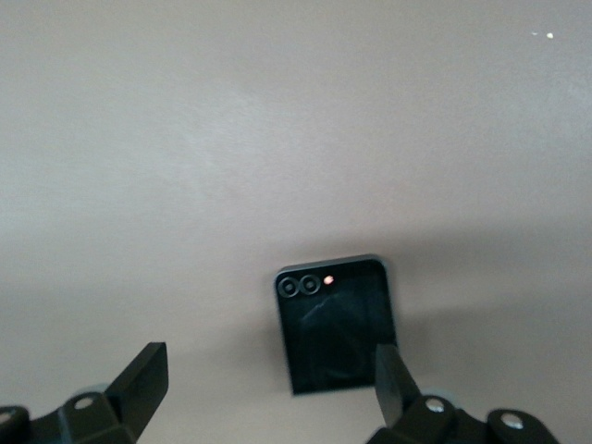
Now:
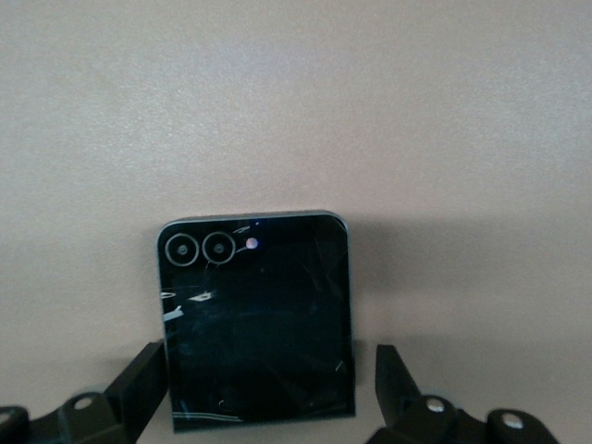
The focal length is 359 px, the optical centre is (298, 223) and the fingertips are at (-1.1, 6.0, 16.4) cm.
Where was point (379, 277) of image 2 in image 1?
[412, 277]
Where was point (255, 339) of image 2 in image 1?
[337, 336]
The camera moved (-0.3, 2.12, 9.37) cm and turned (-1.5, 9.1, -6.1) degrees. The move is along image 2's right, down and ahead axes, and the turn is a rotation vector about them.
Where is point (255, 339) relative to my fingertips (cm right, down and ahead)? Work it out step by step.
Same point in image 1: (337, 336)
Lens distortion: small
With the camera's turn undone = (337, 336) rotated by (1.5, -9.1, 6.1) degrees = (268, 326)
Shift in x = 268 - 255 = 13 px
Pixels from centre = 268 - 298 = -30 px
Depth = (focal length × move right - pixels from centre × move ahead) / shift = (359 × (-0.3) - (-30) × 9.37) / 13 = (-107.7 - (-281.1)) / 13 = 173.4 / 13 = 13.3 cm
Right of the camera = (x - centre x) × depth / focal length = (255 - 298) × 13.3 / 359 = -1.6 cm
Down from the camera = (y - centre y) × depth / focal length = (339 - 223) × 13.3 / 359 = 4.3 cm
Offset = (right, down, depth) - fingertips = (-1.6, 4.3, 13.3) - (-1.1, 6.0, 16.4) = (-0.5, -1.7, -3.1) cm
If I closed now, would that point be between the fingertips? no
